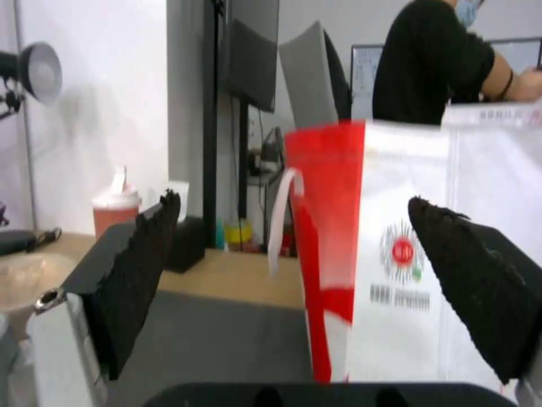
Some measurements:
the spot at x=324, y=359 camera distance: 0.324 m.
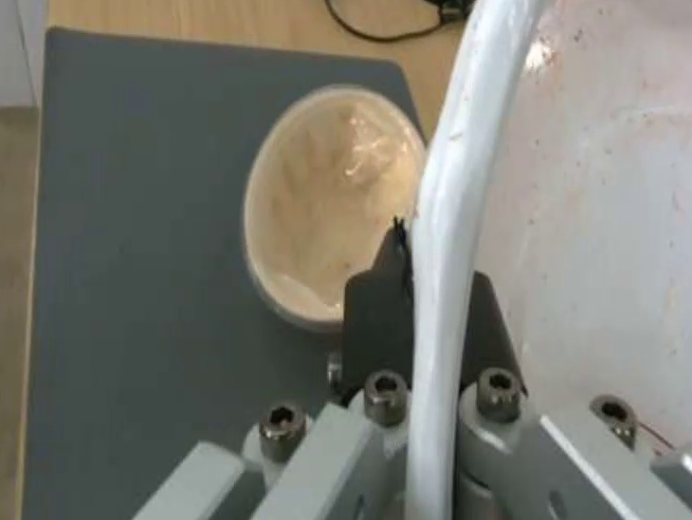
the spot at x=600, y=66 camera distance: 0.154 m.
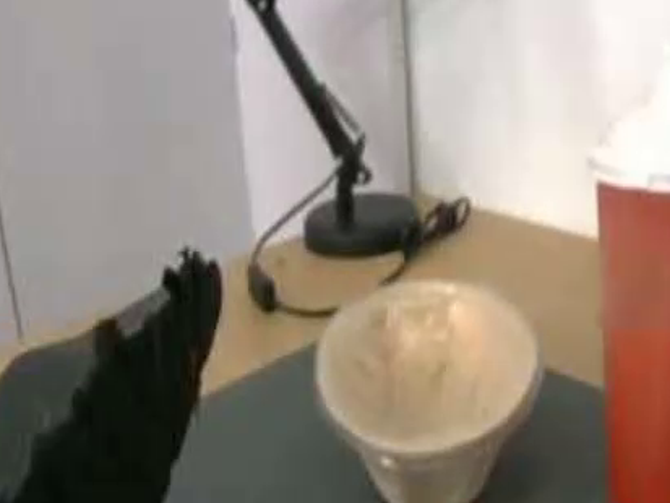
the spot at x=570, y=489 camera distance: 0.489 m.
